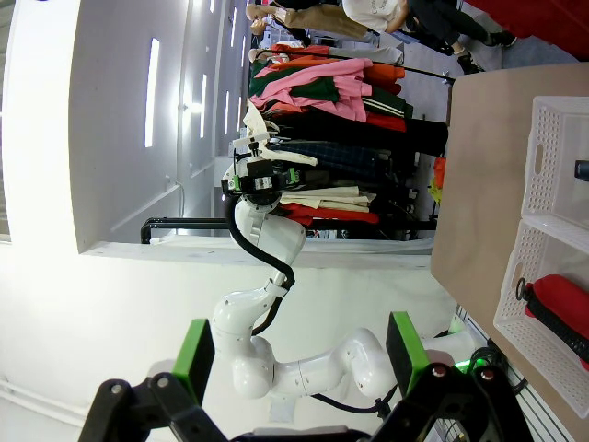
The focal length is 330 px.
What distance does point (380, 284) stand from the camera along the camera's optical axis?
5.016 feet

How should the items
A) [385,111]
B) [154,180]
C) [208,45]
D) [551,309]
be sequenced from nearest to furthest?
[551,309]
[385,111]
[154,180]
[208,45]

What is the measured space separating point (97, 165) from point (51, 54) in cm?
81.4

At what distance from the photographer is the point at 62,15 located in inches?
42.94

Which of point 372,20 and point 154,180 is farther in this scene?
point 154,180

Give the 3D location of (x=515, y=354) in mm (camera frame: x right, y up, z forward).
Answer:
(444, -259, 546)

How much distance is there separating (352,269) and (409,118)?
0.931 metres

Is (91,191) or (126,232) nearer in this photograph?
(91,191)

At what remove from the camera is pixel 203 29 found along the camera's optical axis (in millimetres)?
3781

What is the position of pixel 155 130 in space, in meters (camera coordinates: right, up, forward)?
(-1.299, 0.878, 2.756)

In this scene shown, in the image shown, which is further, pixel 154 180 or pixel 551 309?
pixel 154 180

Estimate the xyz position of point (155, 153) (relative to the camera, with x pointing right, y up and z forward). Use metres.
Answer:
(-1.299, 0.670, 2.793)

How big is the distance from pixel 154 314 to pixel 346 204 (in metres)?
1.087

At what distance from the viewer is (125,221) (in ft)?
7.525

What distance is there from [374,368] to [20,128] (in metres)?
1.896

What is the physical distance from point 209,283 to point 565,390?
1.401m

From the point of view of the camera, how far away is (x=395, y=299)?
156.0 centimetres

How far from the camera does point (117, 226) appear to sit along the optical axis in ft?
7.087

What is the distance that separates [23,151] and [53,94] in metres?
0.356

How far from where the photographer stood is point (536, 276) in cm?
50.3

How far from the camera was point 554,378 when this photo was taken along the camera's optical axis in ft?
1.201

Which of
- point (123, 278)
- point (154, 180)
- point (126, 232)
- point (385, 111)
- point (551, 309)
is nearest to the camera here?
point (551, 309)

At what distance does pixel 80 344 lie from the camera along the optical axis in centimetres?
157.6
